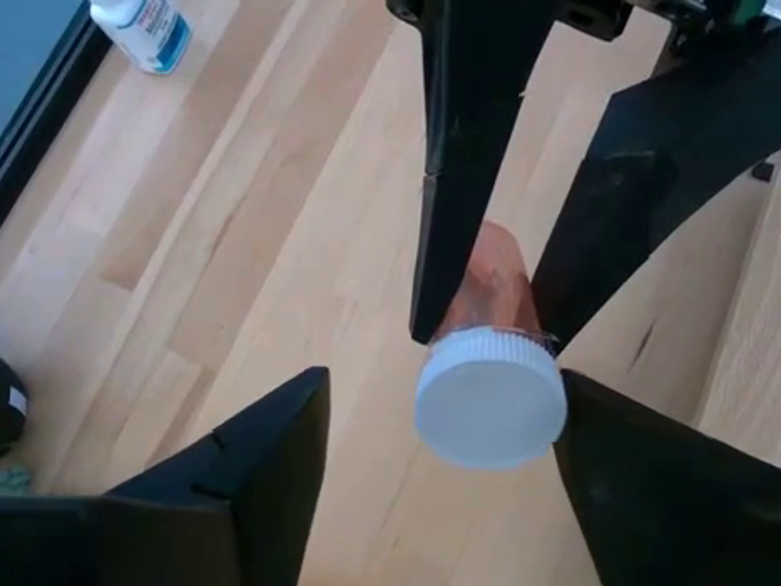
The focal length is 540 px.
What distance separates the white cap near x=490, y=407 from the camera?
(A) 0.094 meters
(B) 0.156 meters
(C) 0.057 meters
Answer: (A)
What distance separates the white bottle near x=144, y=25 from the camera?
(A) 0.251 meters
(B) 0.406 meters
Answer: (B)
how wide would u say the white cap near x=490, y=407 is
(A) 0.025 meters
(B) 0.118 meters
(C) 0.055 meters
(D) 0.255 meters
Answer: (A)
